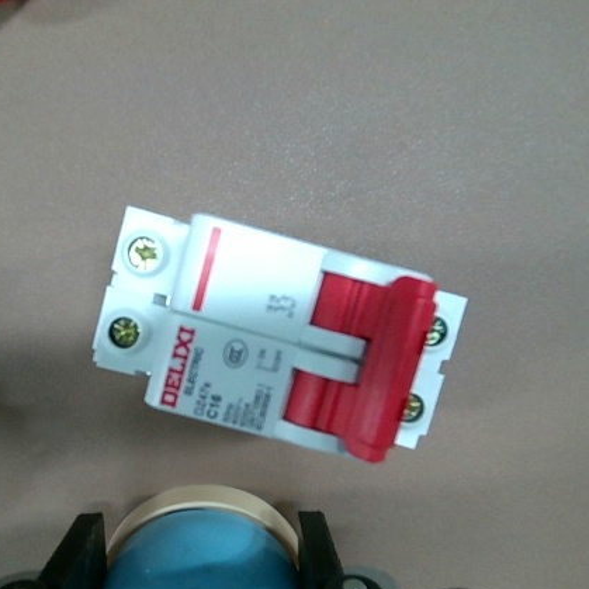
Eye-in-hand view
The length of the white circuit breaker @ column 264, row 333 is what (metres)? 0.076 m
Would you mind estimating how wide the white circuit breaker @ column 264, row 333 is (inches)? 1.4 in
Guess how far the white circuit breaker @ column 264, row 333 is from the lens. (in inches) 3.8 in
